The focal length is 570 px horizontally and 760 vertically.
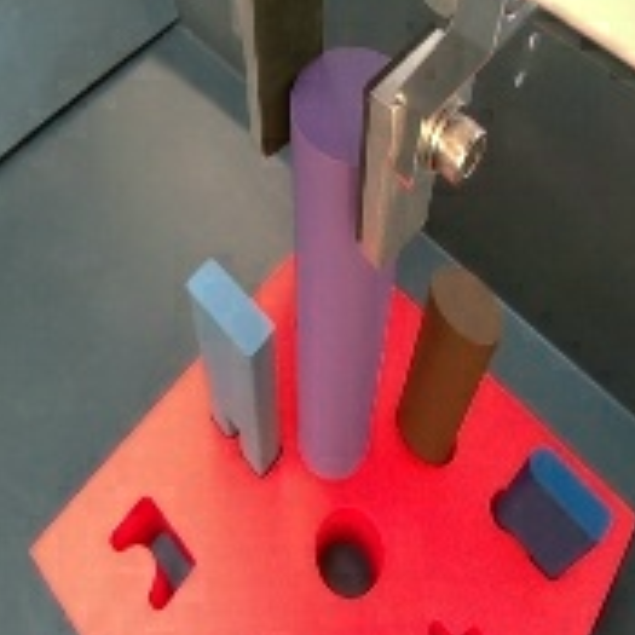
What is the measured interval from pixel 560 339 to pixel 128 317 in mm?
310

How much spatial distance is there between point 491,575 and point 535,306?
0.545ft

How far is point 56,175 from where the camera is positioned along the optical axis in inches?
18.10

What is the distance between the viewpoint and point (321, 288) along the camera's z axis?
0.543 ft

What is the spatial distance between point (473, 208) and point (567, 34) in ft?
0.371

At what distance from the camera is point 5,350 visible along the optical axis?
395mm

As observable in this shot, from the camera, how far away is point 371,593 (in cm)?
29.2

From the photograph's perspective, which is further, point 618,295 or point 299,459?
point 618,295

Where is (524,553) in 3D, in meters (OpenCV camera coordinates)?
(0.109, 0.093, 0.303)

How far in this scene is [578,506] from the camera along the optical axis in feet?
0.855

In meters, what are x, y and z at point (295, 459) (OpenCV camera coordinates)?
(-0.012, 0.059, 0.318)

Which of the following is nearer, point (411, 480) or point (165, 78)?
point (411, 480)

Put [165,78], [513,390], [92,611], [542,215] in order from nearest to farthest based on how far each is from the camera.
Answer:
[92,611]
[542,215]
[513,390]
[165,78]

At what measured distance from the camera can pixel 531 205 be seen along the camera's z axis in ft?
1.226

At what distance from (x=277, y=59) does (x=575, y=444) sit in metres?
0.326

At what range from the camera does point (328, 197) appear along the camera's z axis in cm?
13.9

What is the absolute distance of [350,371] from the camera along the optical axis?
0.638 feet

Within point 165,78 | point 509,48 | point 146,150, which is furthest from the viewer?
point 165,78

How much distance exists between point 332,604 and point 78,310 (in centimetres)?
24.5

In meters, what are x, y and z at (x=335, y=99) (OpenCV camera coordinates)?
(0.004, -0.040, 0.139)

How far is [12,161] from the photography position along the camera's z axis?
1.521ft

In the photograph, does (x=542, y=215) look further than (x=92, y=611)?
Yes

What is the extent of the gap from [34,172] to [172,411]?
0.788ft
